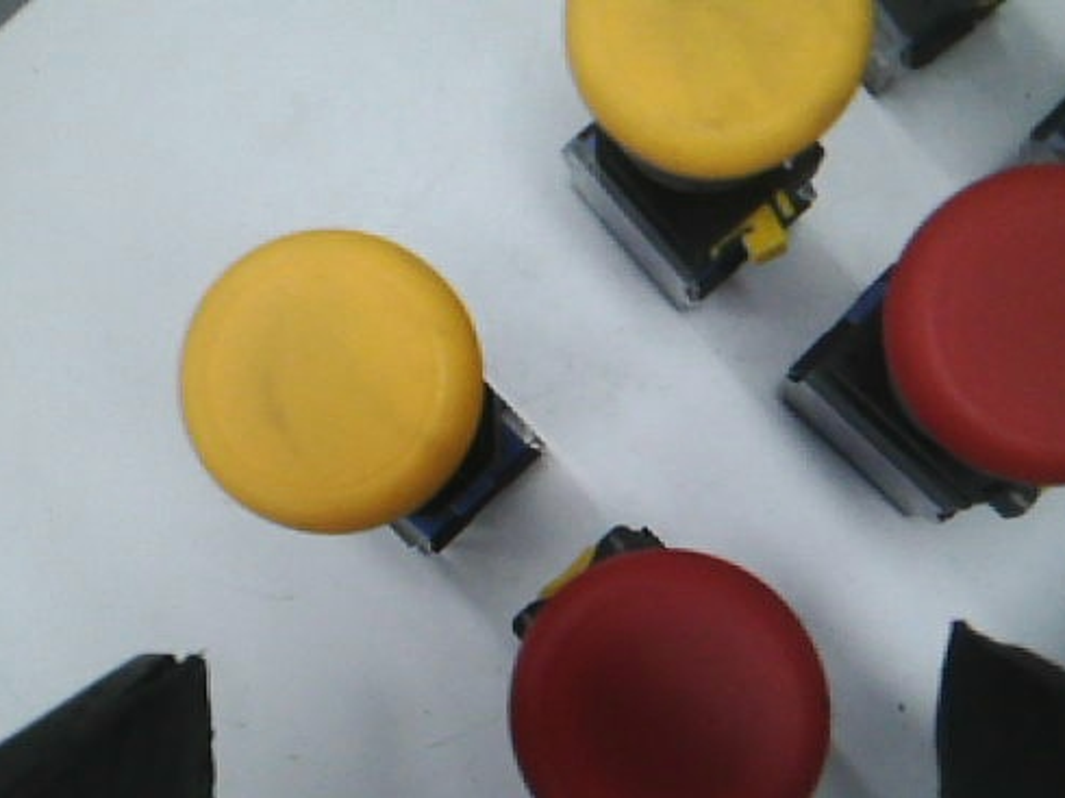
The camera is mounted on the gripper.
The yellow button at 333,375 narrower than 2 in? Write 1 for yes and 0 for no.
1
To reach the yellow button at 333,375, does the red button at 670,686 need to go left or right, judging by the image?
Left
The red button at 670,686 is the goal: which vertical direction on screen gets the yellow button at 333,375 there?
Down
